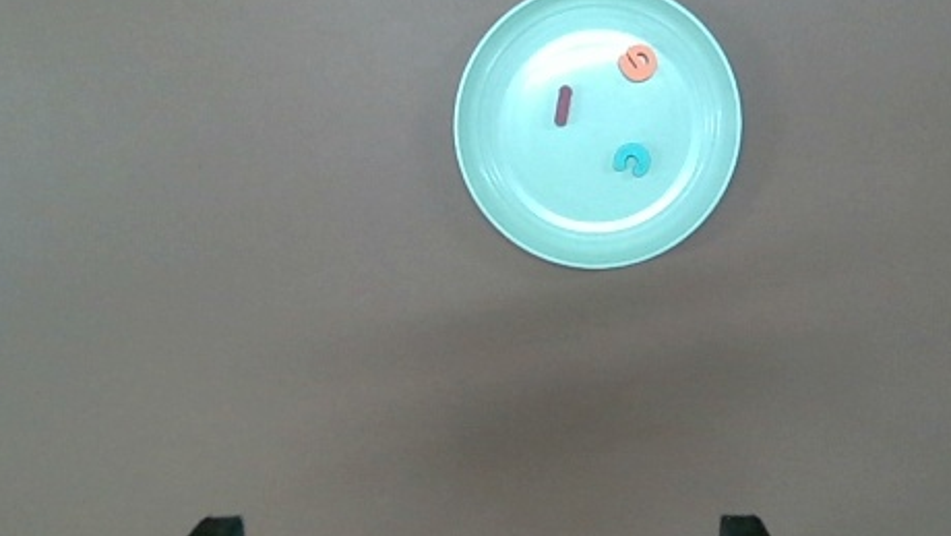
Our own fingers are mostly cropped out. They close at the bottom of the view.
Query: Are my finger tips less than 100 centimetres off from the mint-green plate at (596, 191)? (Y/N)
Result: Y
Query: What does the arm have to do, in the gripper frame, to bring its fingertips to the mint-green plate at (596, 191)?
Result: 5.3 centimetres right; 5.4 centimetres up; 41.7 centimetres forward
